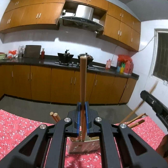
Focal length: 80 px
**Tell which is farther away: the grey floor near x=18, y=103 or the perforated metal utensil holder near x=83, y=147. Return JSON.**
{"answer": "grey floor"}

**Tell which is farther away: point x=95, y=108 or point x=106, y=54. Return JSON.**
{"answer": "point x=106, y=54"}

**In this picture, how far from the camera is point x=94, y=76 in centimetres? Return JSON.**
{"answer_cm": 139}

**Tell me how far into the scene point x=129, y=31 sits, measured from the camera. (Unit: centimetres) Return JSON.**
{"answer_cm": 138}

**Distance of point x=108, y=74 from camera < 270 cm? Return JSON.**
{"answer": true}

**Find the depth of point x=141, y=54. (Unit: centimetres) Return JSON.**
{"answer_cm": 154}

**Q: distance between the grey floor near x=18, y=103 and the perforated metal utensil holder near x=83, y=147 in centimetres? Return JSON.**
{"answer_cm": 153}

